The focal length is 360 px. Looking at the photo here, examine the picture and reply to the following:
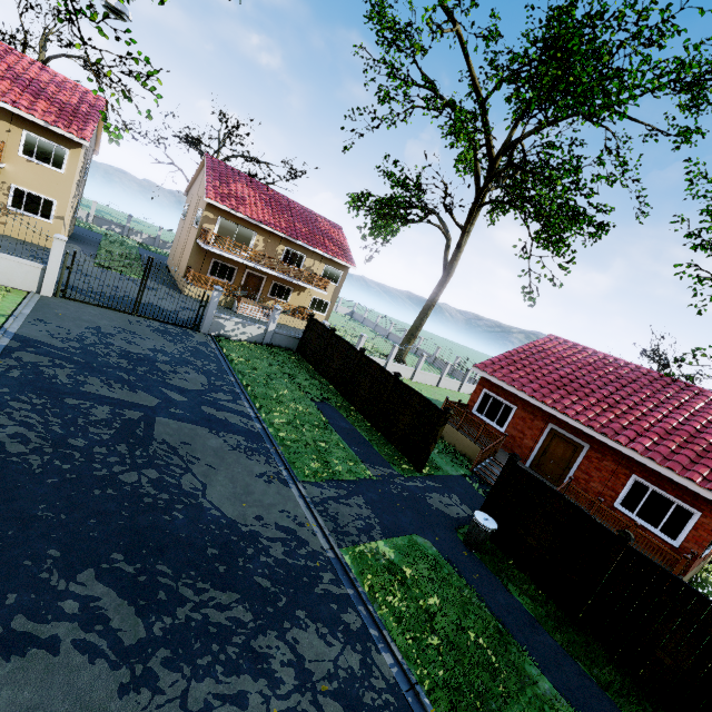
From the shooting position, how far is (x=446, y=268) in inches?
1282

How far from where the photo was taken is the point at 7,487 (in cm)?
605

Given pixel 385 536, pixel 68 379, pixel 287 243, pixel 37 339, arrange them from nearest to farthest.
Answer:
pixel 385 536
pixel 68 379
pixel 37 339
pixel 287 243

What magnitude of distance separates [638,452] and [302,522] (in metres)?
12.1

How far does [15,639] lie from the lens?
4.28m

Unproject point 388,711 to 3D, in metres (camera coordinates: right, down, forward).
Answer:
(0.48, 5.22, 5.23)

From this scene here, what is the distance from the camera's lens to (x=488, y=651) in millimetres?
6770

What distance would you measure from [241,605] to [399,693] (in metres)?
2.82

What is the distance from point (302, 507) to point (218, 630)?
3.52 meters

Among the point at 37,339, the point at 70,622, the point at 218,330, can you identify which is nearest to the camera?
the point at 70,622

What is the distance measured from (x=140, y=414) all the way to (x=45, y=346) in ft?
14.2

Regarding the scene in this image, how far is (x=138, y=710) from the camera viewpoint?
13.6 feet

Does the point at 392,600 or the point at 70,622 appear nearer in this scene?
the point at 70,622

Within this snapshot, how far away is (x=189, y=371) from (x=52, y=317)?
16.9ft

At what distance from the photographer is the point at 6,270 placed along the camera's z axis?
1379cm

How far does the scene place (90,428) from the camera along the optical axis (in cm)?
824

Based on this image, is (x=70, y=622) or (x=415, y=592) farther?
(x=415, y=592)

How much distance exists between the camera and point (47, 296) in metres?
14.6

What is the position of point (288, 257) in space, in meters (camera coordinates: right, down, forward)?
(-5.63, -8.24, 29.80)

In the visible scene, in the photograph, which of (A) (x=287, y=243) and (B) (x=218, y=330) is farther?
(A) (x=287, y=243)

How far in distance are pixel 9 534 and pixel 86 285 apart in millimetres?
16483

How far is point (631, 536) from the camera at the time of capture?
7.96 metres

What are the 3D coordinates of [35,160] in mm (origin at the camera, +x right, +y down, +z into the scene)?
(-18144, -11037, 20125)
